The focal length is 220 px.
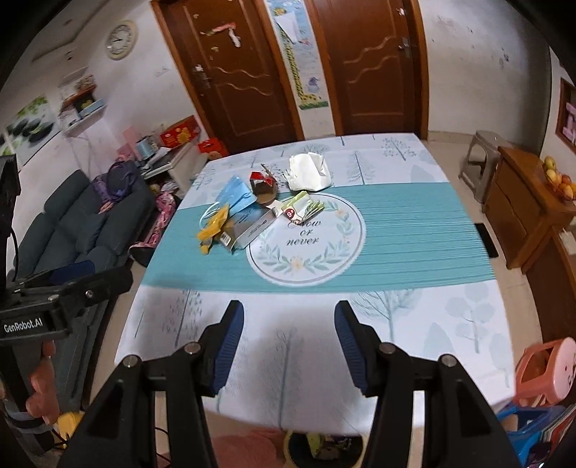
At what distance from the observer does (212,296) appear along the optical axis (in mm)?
334

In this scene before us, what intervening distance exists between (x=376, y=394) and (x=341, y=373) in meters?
0.183

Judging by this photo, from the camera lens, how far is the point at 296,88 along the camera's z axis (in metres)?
1.490

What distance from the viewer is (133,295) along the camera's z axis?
4.293 ft

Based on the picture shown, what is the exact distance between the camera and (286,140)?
2.079 m

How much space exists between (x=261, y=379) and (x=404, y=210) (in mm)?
343

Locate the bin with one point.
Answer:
[324,446]

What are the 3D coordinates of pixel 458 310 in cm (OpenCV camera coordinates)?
(22.2, 8.2, 21.7)

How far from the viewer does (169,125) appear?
5.816 ft

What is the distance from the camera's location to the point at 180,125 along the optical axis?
1.593 metres

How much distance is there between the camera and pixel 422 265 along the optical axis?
273 mm

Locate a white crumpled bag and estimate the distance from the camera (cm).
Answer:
(309, 172), 40.4 cm

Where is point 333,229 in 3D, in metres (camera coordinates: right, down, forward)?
(0.074, -0.030, 0.356)

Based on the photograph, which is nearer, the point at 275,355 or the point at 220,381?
the point at 220,381

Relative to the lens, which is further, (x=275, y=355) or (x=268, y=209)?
(x=268, y=209)

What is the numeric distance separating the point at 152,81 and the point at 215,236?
2.198 meters

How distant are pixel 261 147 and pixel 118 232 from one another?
1.632m

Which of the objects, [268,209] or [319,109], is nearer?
[268,209]

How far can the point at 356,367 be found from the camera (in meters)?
0.078
